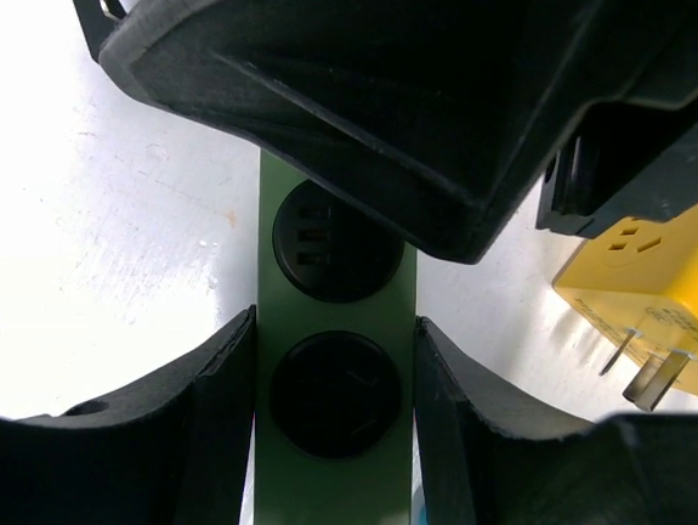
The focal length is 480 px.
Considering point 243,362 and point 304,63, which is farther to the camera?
point 243,362

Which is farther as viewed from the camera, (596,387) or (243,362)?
(596,387)

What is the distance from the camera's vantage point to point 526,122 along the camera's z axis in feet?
0.149

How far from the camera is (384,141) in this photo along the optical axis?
72mm

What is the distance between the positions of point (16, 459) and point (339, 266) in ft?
0.312

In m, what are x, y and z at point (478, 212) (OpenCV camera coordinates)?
(0.019, -0.007, 0.068)

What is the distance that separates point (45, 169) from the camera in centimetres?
15.2

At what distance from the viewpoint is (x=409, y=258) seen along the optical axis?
137 mm

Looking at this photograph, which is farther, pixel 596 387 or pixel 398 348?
pixel 596 387

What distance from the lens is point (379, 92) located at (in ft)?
0.224

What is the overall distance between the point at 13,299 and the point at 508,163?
0.160 metres

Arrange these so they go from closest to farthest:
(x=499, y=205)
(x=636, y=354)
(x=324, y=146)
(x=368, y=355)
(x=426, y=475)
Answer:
(x=499, y=205), (x=324, y=146), (x=426, y=475), (x=368, y=355), (x=636, y=354)

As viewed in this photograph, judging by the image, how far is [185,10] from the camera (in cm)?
6.8

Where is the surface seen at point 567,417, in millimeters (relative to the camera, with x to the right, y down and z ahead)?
(34, 24, 73)

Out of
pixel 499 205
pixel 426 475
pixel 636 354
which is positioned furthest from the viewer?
pixel 636 354

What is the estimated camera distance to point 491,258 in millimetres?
169

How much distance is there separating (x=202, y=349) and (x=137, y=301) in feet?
0.189

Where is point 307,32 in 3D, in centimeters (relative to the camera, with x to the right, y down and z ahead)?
(-0.5, -3.0, 6.3)

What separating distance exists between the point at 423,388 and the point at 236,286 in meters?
0.073

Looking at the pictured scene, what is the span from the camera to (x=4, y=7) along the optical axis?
15.1cm

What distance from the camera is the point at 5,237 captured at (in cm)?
15.1

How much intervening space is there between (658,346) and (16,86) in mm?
219
